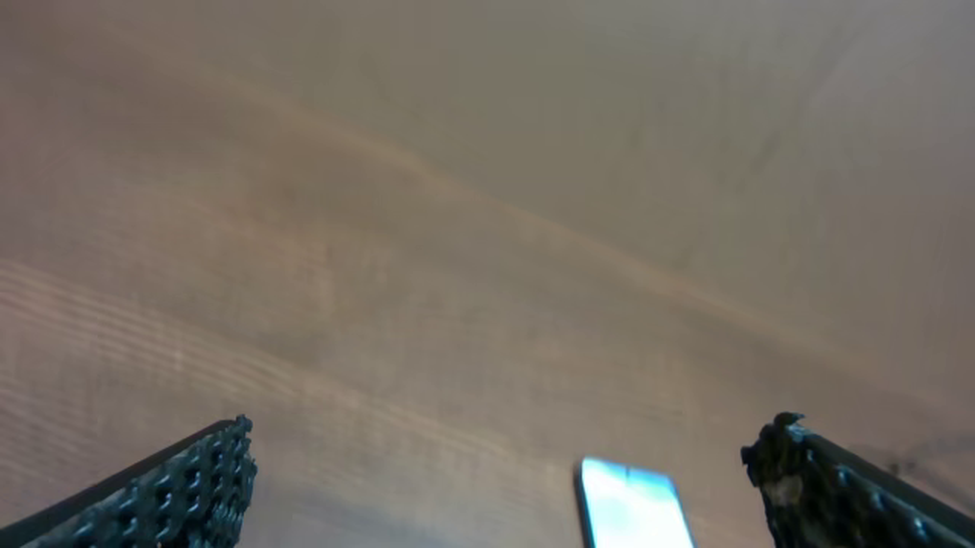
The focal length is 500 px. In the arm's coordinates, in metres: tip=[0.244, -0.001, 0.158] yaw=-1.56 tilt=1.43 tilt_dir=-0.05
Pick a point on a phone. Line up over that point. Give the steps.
Phone: pixel (631, 512)
Spot straight below the gripper: below the image
Error right in the image ≈ 0.175 m
Error up in the image ≈ 0.112 m
Image right, in the arm's axes = (cos(yaw), sin(yaw)) = (cos(-1.56), sin(-1.56)) = (0.011, -1.000)
Image up, in the arm's axes = (-sin(yaw), cos(yaw)) = (1.000, 0.011)
Move = error right * image right + error up * image up = 0.175 * (0.011, -1.000) + 0.112 * (1.000, 0.011) = (0.114, -0.174) m
Target = tip + move = (0.244, -0.001) + (0.114, -0.174) = (0.358, -0.175) m
Length of the move = sqrt(0.114^2 + (-0.174)^2) = 0.208 m
Lined up to begin with (within 0.02 m)? 0.208 >= 0.02, so no
